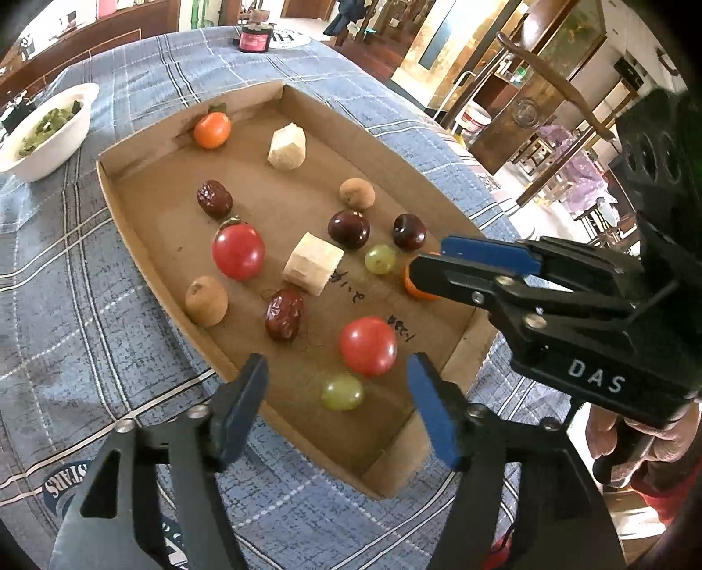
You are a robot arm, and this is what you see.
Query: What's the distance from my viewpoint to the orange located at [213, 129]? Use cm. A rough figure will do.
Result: 18
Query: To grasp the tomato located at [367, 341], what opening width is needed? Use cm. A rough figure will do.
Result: 3
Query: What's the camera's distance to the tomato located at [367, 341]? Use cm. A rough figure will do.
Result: 15
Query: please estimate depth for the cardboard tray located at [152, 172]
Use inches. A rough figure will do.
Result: 7
